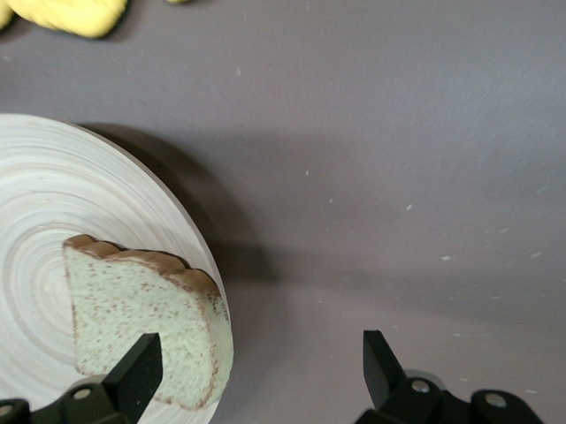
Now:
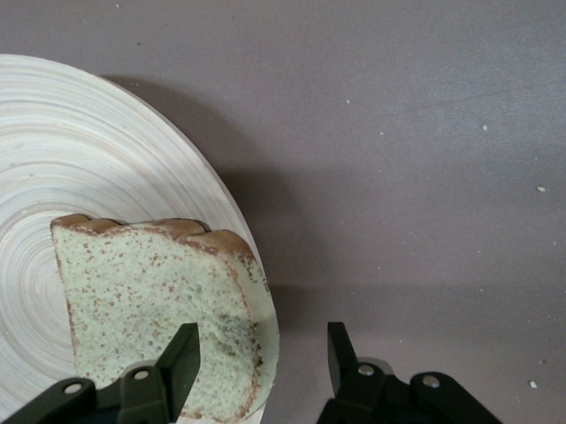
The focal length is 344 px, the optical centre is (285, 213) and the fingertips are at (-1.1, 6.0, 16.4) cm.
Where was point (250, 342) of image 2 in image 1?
[210, 356]
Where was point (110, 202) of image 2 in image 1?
[111, 230]
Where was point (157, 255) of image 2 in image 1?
[147, 283]
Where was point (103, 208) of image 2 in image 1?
[106, 234]
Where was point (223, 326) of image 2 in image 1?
[192, 342]
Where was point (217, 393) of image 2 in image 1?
[184, 388]
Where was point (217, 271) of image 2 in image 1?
[191, 304]
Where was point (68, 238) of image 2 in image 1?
[77, 257]
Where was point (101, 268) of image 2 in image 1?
[102, 284]
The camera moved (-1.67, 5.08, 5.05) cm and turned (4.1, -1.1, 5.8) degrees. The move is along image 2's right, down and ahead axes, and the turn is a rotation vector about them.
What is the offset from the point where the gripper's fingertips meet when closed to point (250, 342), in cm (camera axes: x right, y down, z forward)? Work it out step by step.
In image 1: (210, 356)
Lens distortion: small
With the camera's turn undone = (210, 356) rotated by (-4.1, 1.1, -5.8) degrees = (231, 392)
Disparity in y = 392 - 342 = 50 px
Pixels from centre = 392 - 213 = 179 px
Depth = (focal length · move down - pixels from centre · move ahead) / disparity = (344 · 5.08 - 179 · 5.05) / 50 = (1747.52 - 903.95) / 50 = 843.57 / 50 = 16.9 cm
Right of the camera = (x - centre x) · depth / focal length = (250 - 285) · 16.9 / 344 = -1.7 cm
Down from the camera = (y - centre y) · depth / focal length = (342 - 213) · 16.9 / 344 = 6.3 cm
From the fingertips = (right, down, depth) - fingertips = (-1.7, 6.3, 16.9) - (-1.1, 6.0, 16.4) = (-0.6, 0.3, 0.5) cm
If I closed now, would that point be between the fingertips? yes
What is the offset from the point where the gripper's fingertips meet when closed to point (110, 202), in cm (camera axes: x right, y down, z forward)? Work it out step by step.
In image 1: (111, 230)
Lens distortion: small
With the camera's turn undone = (111, 230) rotated by (-4.1, 1.1, -5.8) degrees = (122, 272)
Disparity in y = 272 - 202 = 70 px
Pixels from centre = 272 - 213 = 59 px
Depth = (focal length · move down - pixels from centre · move ahead) / disparity = (344 · 5.08 - 59 · 5.05) / 70 = (1747.52 - 297.95) / 70 = 1449.57 / 70 = 20.7 cm
Right of the camera = (x - centre x) · depth / focal length = (110 - 285) · 20.7 / 344 = -10.5 cm
Down from the camera = (y - centre y) · depth / focal length = (202 - 213) · 20.7 / 344 = -0.7 cm
From the fingertips = (right, down, depth) - fingertips = (-10.5, -0.7, 20.7) - (-1.1, 6.0, 16.4) = (-9.4, -6.7, 4.3) cm
If I closed now, would that point be between the fingertips? no
